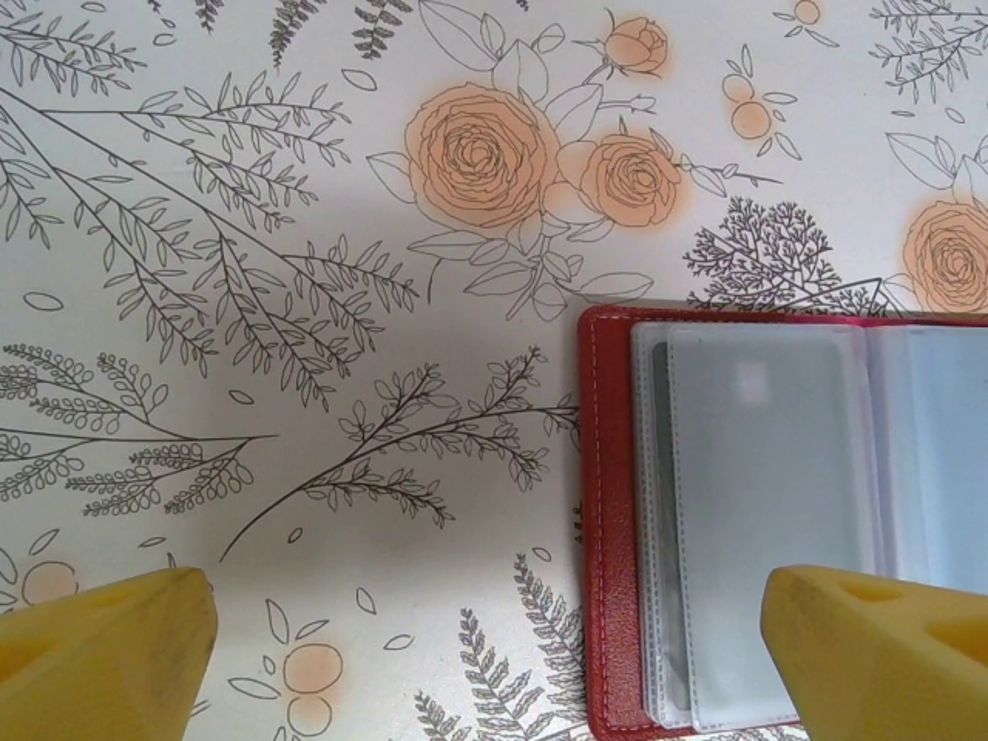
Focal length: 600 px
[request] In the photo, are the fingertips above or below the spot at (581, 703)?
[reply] above
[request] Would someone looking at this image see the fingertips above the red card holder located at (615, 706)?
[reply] yes
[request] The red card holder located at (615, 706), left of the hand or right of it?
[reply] right
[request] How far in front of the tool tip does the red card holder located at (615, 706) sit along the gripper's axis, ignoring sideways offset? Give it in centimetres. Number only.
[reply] 2.3
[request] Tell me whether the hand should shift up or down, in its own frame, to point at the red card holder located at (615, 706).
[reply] down
